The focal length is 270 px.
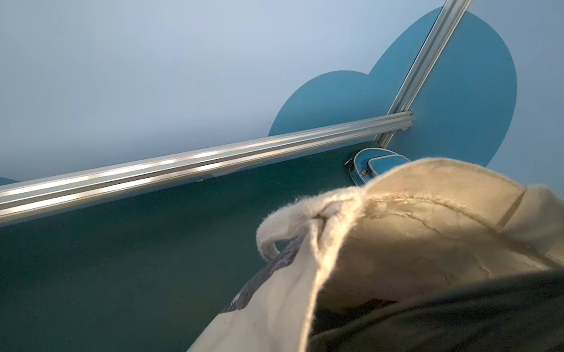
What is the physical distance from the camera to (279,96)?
1.683 ft

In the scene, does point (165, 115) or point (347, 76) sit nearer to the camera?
point (165, 115)

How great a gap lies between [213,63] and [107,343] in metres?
0.369

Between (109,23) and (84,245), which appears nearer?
(109,23)

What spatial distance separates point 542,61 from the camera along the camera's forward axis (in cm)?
51.9

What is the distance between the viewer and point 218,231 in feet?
1.397

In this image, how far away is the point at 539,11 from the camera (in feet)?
1.684

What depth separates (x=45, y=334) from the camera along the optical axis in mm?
282

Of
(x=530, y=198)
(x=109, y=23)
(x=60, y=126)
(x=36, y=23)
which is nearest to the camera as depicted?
(x=530, y=198)

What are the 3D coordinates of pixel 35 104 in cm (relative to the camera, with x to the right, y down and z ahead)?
(-28.8, -7.7, 32.0)

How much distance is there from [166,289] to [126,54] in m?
0.286

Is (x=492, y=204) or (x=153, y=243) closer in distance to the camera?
(x=492, y=204)

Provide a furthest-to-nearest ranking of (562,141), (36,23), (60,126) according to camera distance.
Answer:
(562,141), (60,126), (36,23)

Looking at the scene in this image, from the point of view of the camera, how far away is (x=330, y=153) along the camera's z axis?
64.7 centimetres

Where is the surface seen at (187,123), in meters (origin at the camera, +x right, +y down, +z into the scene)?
(-0.154, -0.078, 0.445)

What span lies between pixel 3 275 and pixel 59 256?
54 millimetres

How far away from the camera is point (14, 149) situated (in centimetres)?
33.2

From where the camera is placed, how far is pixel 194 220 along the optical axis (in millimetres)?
429

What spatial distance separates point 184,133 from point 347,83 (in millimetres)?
351

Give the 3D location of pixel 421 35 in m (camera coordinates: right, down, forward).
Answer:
(0.311, -0.291, 0.618)

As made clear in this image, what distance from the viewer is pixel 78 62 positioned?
319 millimetres

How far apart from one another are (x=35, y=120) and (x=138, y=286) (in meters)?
0.227

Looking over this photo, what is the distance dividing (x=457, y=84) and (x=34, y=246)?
0.837m
